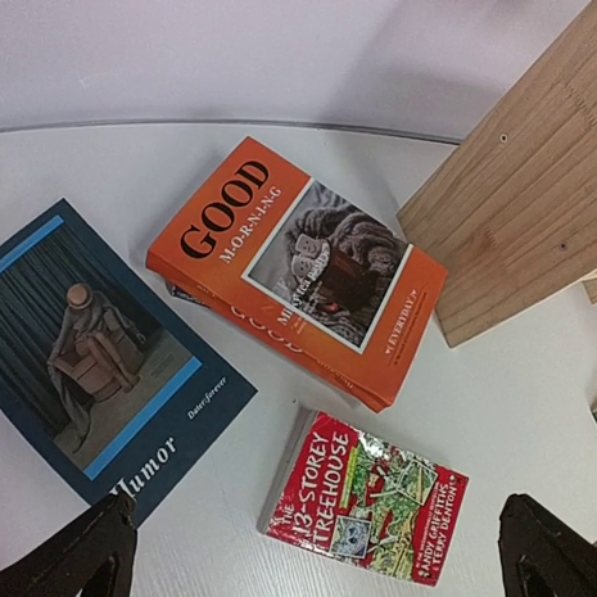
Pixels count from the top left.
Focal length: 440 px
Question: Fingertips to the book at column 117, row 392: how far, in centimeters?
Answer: That's about 29.4 cm.

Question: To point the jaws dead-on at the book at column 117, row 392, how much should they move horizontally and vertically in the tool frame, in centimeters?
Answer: Move the gripper 17.0 cm to the left and 12.3 cm down.

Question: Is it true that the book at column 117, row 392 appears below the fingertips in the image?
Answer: No.

